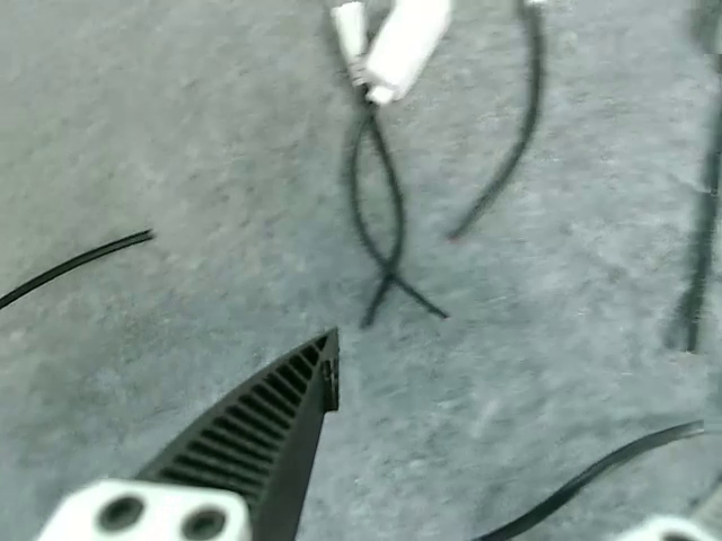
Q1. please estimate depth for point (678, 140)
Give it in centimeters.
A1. 22.6

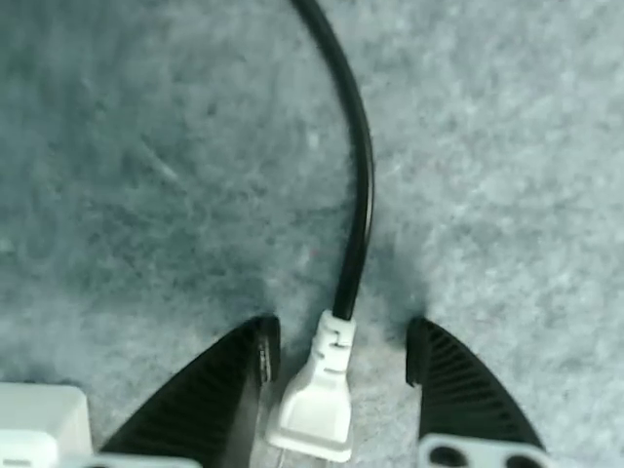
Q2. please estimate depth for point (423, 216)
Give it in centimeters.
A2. 10.6

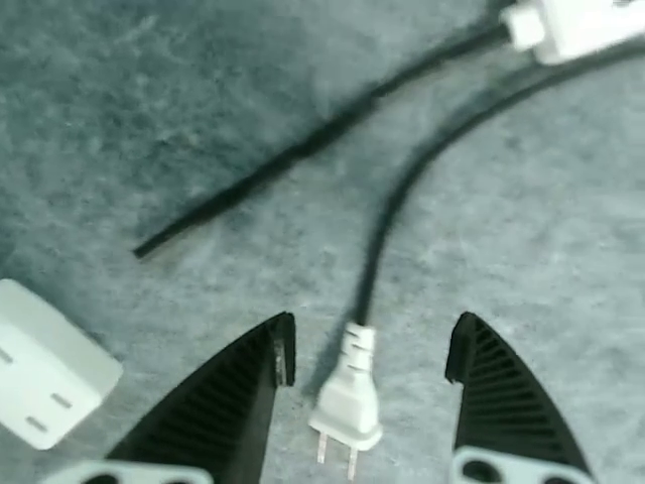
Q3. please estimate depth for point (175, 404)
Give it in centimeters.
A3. 8.8

